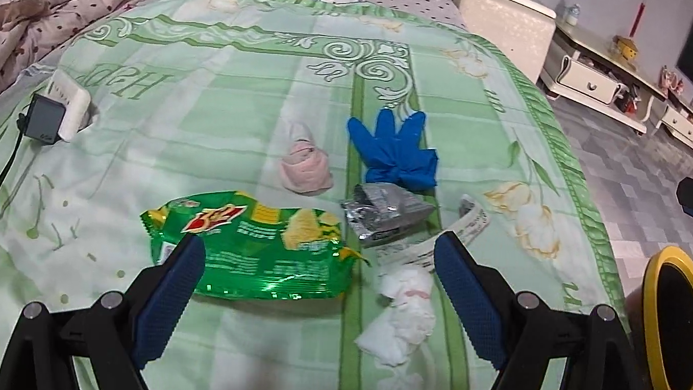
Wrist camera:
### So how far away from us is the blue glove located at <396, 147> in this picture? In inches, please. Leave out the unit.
13.6

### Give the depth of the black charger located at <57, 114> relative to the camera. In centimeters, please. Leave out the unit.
32.9

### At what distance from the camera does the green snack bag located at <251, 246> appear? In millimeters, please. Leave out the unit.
210

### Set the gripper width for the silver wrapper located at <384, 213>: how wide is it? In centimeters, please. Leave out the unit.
6.4

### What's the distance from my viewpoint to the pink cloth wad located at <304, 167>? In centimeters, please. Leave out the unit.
30.3

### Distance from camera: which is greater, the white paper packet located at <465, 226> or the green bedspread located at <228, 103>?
green bedspread

